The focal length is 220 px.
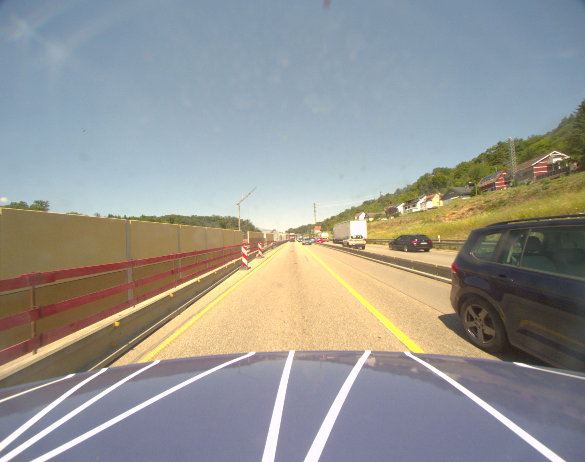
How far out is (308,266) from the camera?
1249 cm

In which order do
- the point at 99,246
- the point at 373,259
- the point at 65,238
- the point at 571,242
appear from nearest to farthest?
the point at 571,242 < the point at 65,238 < the point at 99,246 < the point at 373,259

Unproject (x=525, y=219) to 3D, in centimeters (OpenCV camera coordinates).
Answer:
(1907, -92, 1832)

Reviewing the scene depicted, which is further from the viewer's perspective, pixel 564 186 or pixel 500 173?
pixel 500 173

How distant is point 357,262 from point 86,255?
1295 centimetres

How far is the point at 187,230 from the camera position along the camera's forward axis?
17410mm

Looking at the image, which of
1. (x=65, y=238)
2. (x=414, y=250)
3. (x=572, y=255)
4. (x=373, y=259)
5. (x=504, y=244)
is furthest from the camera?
(x=414, y=250)

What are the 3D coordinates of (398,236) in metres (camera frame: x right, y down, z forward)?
(17.31, 0.86, 36.45)

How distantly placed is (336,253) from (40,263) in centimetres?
1808

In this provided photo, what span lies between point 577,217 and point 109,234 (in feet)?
88.5

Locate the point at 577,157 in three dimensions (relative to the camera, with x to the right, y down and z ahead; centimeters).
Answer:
(5412, -1395, 4302)

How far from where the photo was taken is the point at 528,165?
63830mm

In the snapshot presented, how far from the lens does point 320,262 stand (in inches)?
564

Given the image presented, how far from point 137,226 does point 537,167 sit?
9323 cm

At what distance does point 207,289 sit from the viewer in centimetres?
687

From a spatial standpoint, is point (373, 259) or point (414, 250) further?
point (414, 250)

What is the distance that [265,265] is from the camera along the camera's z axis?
13.7 meters

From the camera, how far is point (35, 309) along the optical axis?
23.1 feet

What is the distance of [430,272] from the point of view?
3842 mm

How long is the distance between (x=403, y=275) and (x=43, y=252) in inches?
504

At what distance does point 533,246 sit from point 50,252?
39.3ft

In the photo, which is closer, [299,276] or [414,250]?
[299,276]

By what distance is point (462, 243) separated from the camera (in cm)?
340
